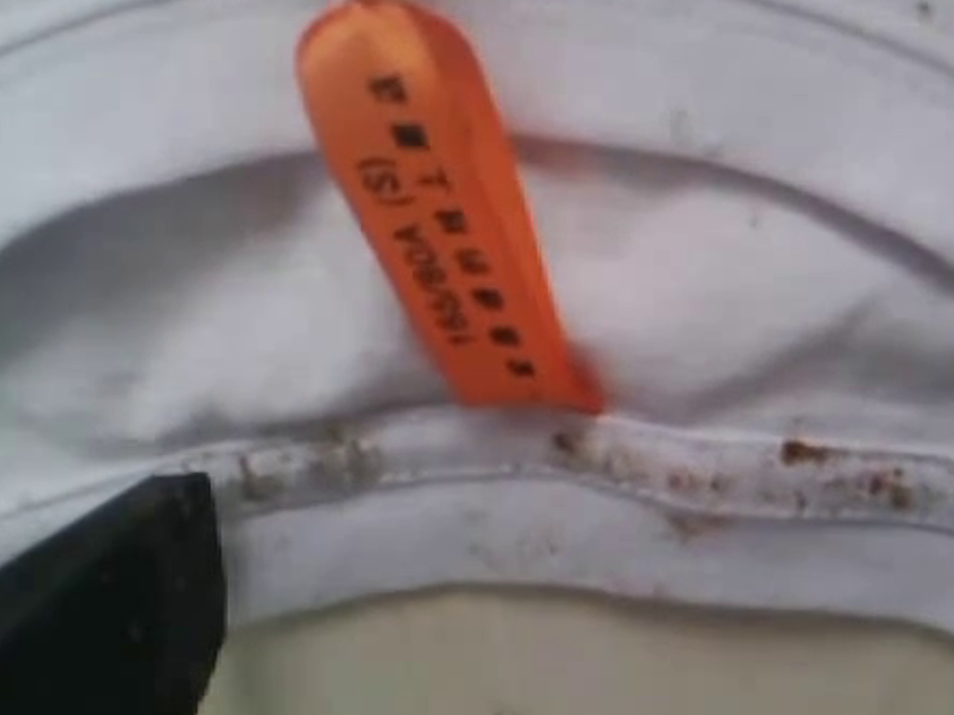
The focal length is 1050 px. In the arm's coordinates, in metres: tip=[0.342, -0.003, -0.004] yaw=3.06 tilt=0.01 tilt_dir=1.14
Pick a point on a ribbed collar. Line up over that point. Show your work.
Ribbed collar: pixel (682, 501)
Going straight down, the gripper lands at: (646, 501)
Offset right in the picture ~ 0.005 m
Offset up in the picture ~ 0.000 m
Picture right, in the arm's axes = (cos(yaw), sin(yaw)) = (cos(3.06), sin(3.06)) = (-0.997, 0.082)
Picture up, in the arm's axes = (-sin(yaw), cos(yaw)) = (-0.082, -0.997)
Move = offset right * picture right + offset up * picture up = 0.005 * (-0.997, 0.082) + 0.000 * (-0.082, -0.997) = (-0.005, 0.000) m
New position = tip + move = (0.342, -0.003) + (-0.005, 0.000) = (0.337, -0.003) m
Length of the move = sqrt((-0.005)**2 + 0.000**2) = 0.005 m
Lined up already (within 0.02 m)? 0.005 < 0.02, so yes
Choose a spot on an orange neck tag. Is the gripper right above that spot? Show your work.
Orange neck tag: pixel (441, 211)
Going straight down, the gripper lands at: (646, 501)
Offset right in the picture ~ -0.020 m
Offset up in the picture ~ 0.039 m
Picture right, in the arm's axes = (cos(yaw), sin(yaw)) = (cos(3.06), sin(3.06)) = (-0.997, 0.082)
Picture up, in the arm's axes = (-sin(yaw), cos(yaw)) = (-0.082, -0.997)
Move = offset right * picture right + offset up * picture up = -0.020 * (-0.997, 0.082) + 0.039 * (-0.082, -0.997) = (0.017, -0.041) m
New position = tip + move = (0.342, -0.003) + (0.017, -0.041) = (0.359, -0.044) m
Length of the move = sqrt(0.017**2 + (-0.041)**2) = 0.044 m
Lined up (within 0.02 m)? 0.044 >= 0.02, so no
